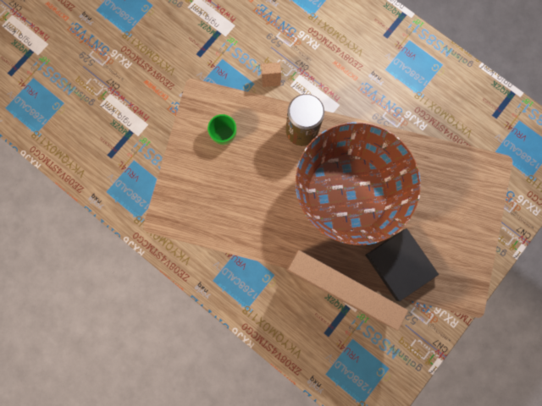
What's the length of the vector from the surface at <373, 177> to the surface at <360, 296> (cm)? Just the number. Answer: 26.8
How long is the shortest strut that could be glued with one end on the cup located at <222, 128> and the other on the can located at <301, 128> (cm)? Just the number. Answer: 9.6
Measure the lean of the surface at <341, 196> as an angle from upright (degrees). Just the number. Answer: 90
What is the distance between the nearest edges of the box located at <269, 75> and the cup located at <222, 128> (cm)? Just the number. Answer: 9.9
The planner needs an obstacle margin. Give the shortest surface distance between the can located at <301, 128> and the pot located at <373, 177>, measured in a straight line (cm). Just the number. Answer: 1.5
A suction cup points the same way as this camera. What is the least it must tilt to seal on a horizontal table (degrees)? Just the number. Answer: 8
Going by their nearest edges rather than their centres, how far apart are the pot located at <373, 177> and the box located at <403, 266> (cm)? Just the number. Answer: 3.2
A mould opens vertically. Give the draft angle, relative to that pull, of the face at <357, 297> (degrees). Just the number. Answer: 90
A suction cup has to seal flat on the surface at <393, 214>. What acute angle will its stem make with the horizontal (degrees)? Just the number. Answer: 16
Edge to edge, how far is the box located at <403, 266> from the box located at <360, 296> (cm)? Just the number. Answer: 1.6
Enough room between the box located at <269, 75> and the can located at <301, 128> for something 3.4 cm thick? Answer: yes
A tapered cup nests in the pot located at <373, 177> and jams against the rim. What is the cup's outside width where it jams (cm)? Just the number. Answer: 21.5
